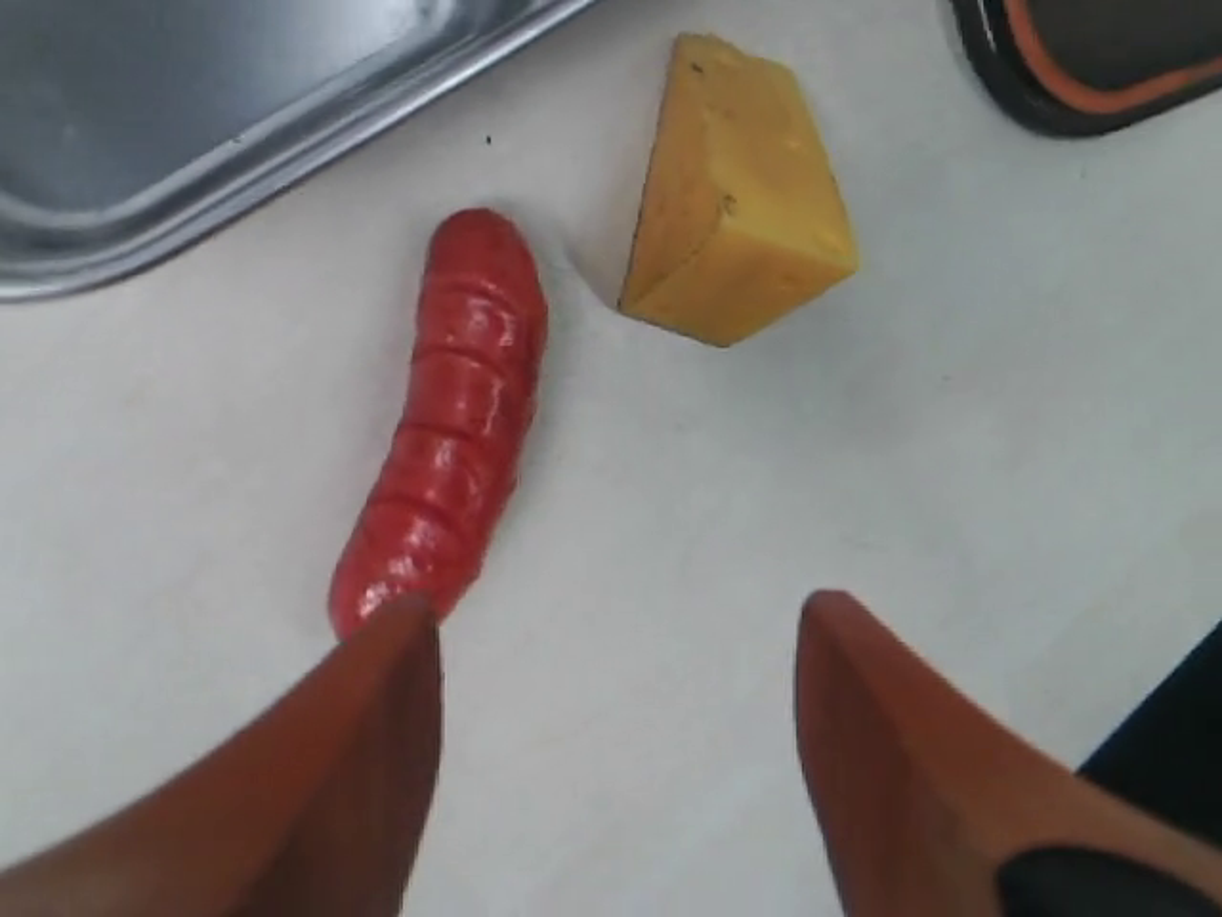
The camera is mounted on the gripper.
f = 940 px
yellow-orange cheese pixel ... (736,191)
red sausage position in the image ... (453,419)
